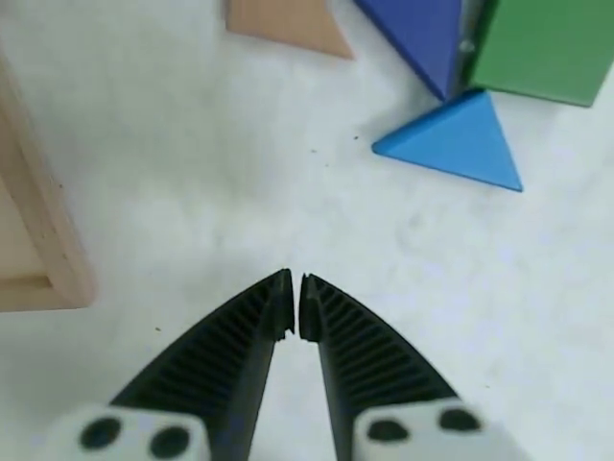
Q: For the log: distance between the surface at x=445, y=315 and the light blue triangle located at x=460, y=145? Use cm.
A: Approx. 7.0 centimetres
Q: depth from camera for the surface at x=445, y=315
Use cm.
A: Approx. 16.6 centimetres
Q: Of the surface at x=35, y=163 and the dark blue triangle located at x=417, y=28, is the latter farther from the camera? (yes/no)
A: No
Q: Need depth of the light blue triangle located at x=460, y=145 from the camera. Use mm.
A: Approx. 126 millimetres
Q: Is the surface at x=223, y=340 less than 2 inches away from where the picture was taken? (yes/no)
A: No
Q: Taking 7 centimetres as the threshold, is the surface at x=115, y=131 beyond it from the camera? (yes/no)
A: Yes
